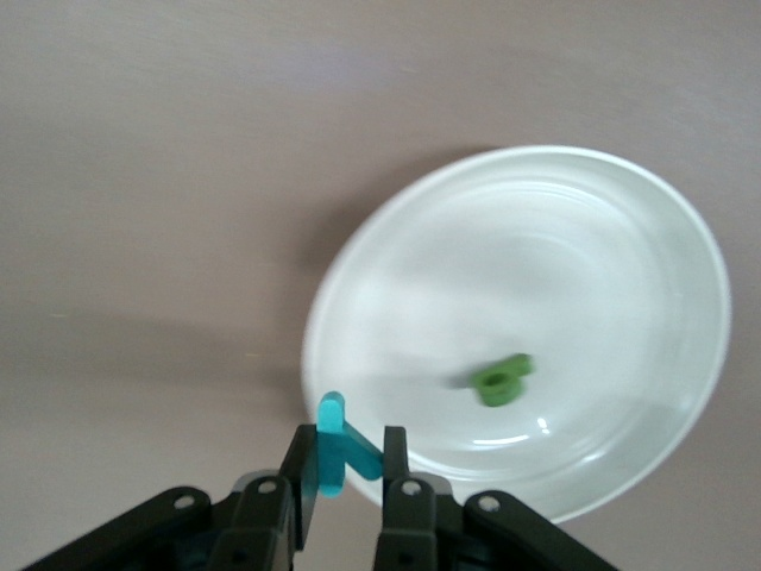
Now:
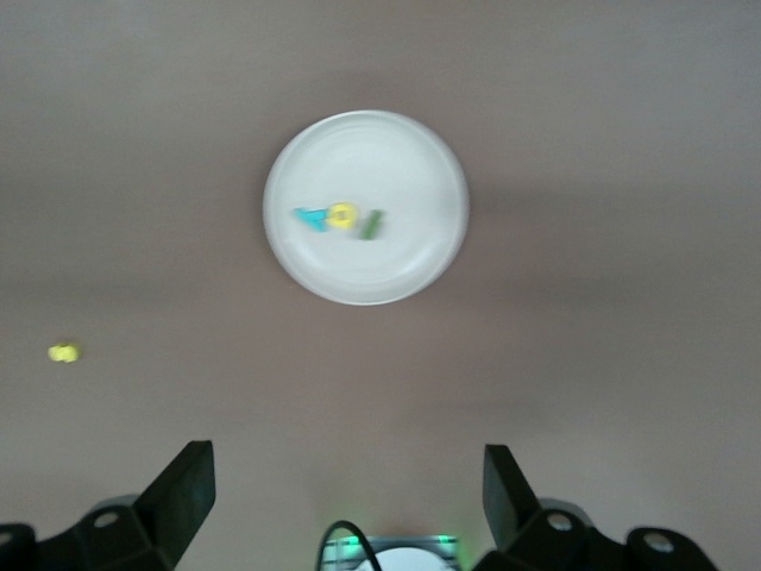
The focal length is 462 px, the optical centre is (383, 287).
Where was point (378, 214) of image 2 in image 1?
[531, 358]
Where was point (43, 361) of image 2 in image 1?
out of view
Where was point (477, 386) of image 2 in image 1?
out of view
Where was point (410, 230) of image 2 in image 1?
[582, 394]
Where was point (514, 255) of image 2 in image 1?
[744, 456]
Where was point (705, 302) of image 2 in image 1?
out of view
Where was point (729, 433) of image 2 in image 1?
out of view
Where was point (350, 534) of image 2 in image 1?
out of view
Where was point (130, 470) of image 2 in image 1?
out of view
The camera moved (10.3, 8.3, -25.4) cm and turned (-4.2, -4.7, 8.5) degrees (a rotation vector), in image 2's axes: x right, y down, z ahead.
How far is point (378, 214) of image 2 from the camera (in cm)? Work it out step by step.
Same point in image 1: (531, 358)
Lens distortion: small
Without the rotation = (531, 358) rotated by (4.2, 4.7, -8.5) degrees = (579, 299)
Shift in x = 579 − 378 = 201 px
Pixels from centre = 579 − 383 = 196 px
Depth = (focal length × move right − pixels from centre × move ahead) / shift = (462 × 10.3 − 196 × (-25.4)) / 201 = (4758.6 − (-4978.4)) / 201 = 9737 / 201 = 48.4 cm
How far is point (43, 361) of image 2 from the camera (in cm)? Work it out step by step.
Same point in image 1: out of view, so can't triangulate
Depth ≈ 53.4 cm
